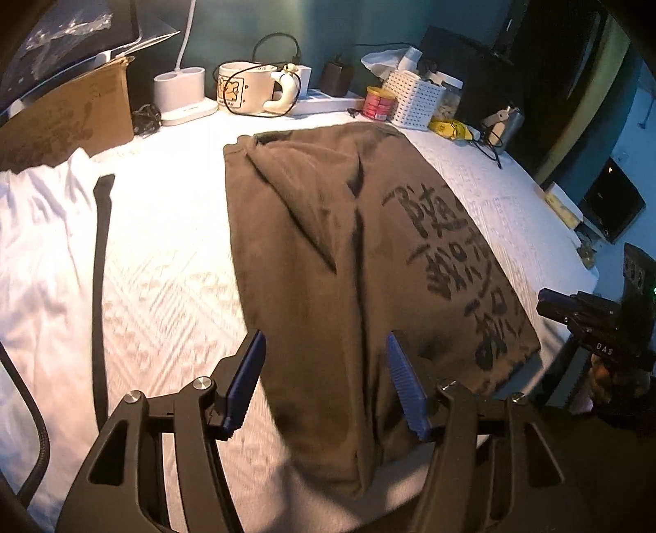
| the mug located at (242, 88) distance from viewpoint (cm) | 29.6 |
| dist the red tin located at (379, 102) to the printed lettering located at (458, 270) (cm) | 36.7 |
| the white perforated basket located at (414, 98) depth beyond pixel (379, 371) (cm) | 24.3 |
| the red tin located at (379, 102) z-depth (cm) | 39.0 |
